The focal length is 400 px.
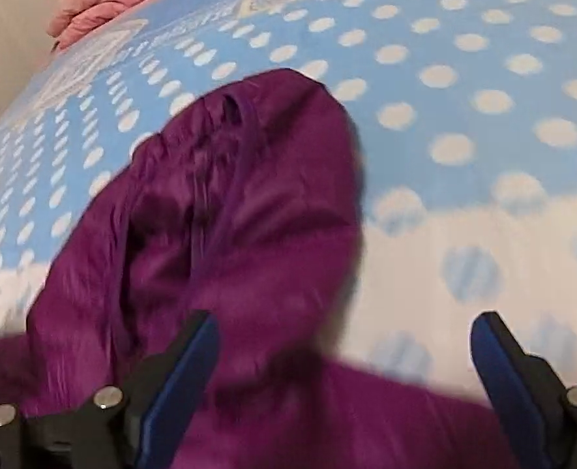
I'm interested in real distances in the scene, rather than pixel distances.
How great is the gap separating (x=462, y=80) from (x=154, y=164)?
0.767 feet

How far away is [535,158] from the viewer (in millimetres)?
202

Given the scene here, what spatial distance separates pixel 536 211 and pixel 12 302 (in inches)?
17.10

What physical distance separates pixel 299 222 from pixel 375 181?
6.2 centimetres

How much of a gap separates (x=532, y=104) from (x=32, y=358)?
1.265ft

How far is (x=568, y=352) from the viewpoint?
14.0 cm

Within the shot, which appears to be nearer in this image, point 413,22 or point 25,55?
point 413,22

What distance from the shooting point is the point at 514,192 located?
19.6cm

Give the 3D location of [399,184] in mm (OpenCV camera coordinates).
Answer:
(66, -30, 232)

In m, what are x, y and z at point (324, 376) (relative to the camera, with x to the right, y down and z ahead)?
(0.014, 0.061, 0.164)

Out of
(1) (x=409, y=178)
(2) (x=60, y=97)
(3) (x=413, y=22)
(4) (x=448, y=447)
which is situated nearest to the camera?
(4) (x=448, y=447)

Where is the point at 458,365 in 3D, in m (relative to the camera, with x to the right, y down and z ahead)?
(0.074, 0.060, 0.161)

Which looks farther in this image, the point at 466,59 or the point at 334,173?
the point at 466,59

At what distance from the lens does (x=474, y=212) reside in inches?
7.89

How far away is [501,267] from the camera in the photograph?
0.18 metres

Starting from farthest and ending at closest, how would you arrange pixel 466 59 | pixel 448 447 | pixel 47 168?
pixel 47 168 → pixel 466 59 → pixel 448 447

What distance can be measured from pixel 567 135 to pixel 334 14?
30.2 centimetres

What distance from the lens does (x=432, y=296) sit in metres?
0.18

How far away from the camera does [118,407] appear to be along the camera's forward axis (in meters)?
0.07

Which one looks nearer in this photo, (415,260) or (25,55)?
(415,260)

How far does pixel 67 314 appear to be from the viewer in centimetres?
23.2

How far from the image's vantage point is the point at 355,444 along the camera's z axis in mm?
138

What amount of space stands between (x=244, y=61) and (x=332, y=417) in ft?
1.21
